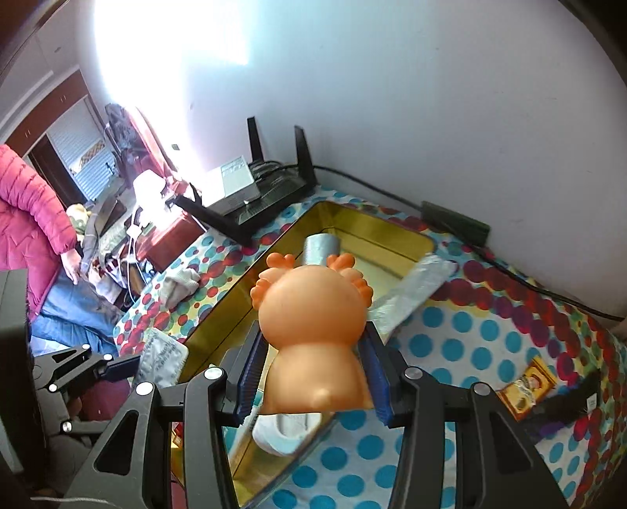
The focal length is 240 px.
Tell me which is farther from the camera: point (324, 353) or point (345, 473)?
point (345, 473)

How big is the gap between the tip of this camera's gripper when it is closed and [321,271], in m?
0.040

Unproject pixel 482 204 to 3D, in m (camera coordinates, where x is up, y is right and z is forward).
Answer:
(0.073, 0.199, 0.229)

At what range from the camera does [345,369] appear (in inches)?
3.40

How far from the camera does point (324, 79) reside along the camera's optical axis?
24.4 centimetres

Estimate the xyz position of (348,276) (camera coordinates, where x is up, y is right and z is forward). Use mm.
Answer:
(-5, 17, 121)

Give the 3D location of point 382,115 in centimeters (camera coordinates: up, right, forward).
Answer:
(18.1, 8.2, 24.1)

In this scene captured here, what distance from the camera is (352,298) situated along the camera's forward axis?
104 millimetres

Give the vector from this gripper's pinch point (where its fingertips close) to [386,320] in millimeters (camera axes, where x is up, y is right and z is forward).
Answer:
(-6, 57, 58)

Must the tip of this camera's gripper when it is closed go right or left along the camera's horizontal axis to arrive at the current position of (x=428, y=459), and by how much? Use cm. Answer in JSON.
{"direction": "right", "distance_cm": 2.7}

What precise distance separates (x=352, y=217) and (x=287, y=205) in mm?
130

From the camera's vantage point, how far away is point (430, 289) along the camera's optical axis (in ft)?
0.588

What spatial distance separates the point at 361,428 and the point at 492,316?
0.171m

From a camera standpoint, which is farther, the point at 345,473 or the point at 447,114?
the point at 447,114

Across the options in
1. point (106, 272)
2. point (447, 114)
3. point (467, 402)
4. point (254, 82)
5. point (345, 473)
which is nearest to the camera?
point (467, 402)

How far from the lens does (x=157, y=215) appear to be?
0.826m

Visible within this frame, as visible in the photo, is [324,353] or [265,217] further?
[265,217]

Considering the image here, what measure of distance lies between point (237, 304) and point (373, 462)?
212 millimetres

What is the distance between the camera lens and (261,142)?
0.433 meters

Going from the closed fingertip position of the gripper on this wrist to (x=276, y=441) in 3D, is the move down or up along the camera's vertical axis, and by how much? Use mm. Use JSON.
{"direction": "down", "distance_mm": 89}

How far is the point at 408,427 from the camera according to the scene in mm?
57

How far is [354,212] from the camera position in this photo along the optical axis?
27.6 cm

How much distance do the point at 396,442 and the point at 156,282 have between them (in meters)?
0.412

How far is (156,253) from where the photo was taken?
31.97 inches

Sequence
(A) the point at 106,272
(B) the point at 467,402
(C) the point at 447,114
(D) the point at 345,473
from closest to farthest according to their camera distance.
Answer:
(B) the point at 467,402 < (D) the point at 345,473 < (C) the point at 447,114 < (A) the point at 106,272

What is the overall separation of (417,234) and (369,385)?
19.1 cm

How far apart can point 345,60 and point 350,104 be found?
0.063 m
